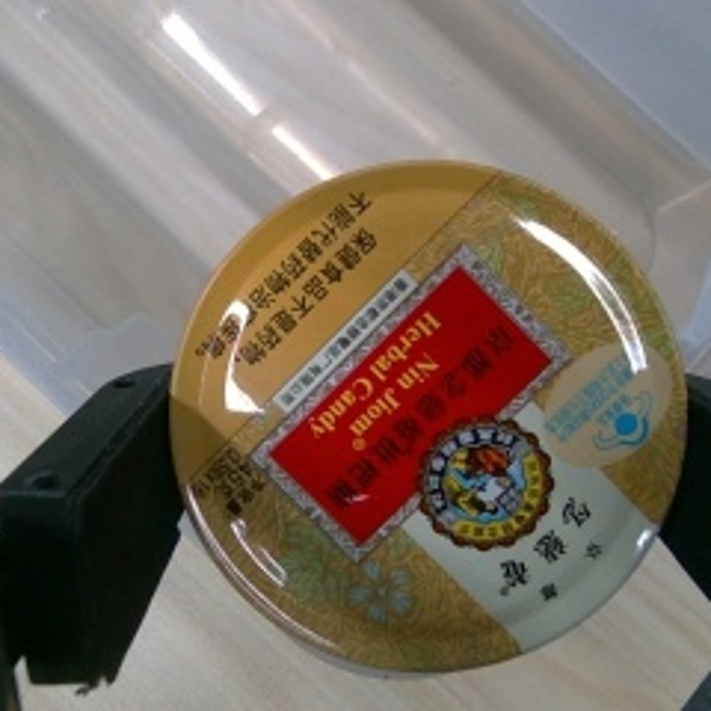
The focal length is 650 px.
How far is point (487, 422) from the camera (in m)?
0.082
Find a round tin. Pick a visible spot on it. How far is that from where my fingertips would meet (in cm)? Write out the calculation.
Where the fingertips would meet: pixel (402, 392), depth ≈ 11.2 cm
Round tin: pixel (428, 407), depth ≈ 8.2 cm
Ahead = object depth − fingertip depth = 8.2 − 11.2 = -3.0 cm
Right of the fingertips ≈ 0.1 cm
Down from the fingertips ≈ 0.0 cm
Straight-line distance = √(ahead² + right² + down²) = √((-3.0)² + 0.1² + 0.0²) = 3.0 cm
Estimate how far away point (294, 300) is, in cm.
8.3
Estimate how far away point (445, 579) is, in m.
0.082
